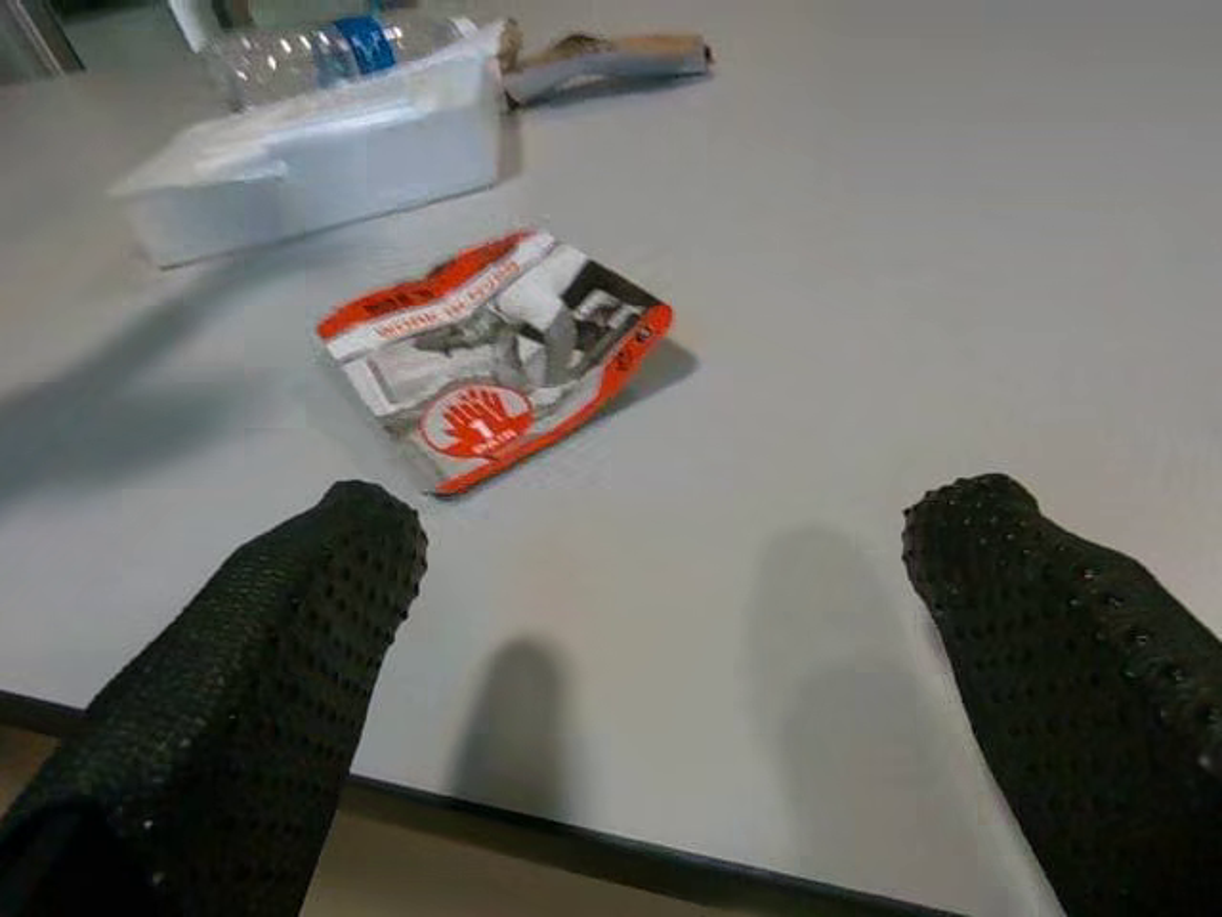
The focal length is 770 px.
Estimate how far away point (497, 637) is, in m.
0.142
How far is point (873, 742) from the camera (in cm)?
11.2
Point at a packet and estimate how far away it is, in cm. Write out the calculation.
Pixel: (485, 358)
Endpoints: (374, 414), (625, 280)
Size in the image = √((625 − 374)² + (414 − 280)²) = 285 px
True size ≈ 7.3 cm
Depth = focal length × true size ÷ size in the image = 770 × 7.3 ÷ 285 = 19.7 cm
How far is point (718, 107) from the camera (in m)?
0.329
